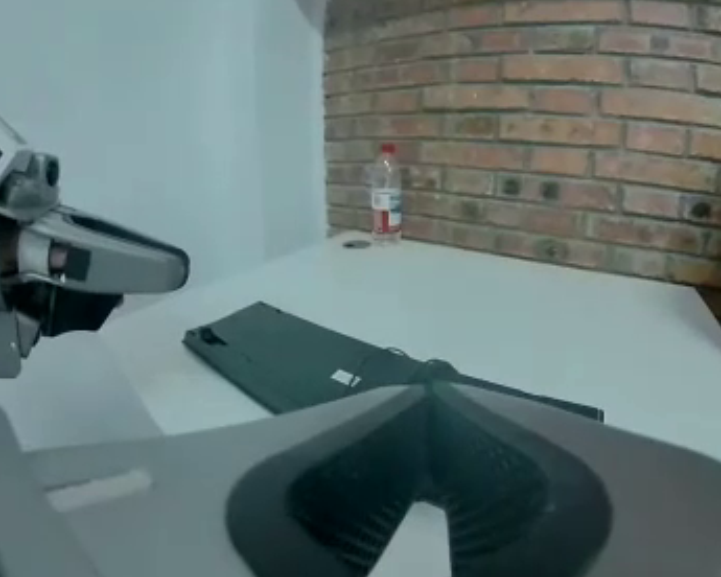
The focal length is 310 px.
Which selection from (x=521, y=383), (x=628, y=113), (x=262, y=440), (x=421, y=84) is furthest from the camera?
(x=421, y=84)

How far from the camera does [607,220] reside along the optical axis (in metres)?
0.46

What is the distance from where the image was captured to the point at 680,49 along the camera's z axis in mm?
260

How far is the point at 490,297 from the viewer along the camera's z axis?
0.46 m

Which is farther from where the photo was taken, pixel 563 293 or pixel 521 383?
pixel 563 293

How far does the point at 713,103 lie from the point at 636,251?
30.7 centimetres

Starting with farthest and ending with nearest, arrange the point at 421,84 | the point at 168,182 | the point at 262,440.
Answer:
the point at 168,182 → the point at 421,84 → the point at 262,440

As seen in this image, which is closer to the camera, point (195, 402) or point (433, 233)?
point (195, 402)

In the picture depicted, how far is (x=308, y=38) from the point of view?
2.189 feet

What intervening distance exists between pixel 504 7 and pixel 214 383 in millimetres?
758

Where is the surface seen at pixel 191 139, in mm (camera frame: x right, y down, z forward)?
(-411, -330, 676)

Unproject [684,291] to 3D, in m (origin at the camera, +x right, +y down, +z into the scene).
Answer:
(0.557, 0.030, 0.381)

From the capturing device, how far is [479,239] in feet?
2.07

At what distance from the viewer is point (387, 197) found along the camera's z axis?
2.101 feet

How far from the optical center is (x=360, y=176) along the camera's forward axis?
766mm

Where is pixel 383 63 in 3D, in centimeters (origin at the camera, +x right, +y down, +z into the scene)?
(3.3, -51.0, 61.8)

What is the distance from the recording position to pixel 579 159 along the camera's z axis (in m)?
0.45

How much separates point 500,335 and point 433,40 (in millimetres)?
601

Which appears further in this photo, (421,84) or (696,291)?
(421,84)

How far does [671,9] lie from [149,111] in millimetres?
1041

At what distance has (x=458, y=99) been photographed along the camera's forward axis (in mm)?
546

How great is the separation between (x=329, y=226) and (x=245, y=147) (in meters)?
0.31

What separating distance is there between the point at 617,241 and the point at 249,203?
0.80m
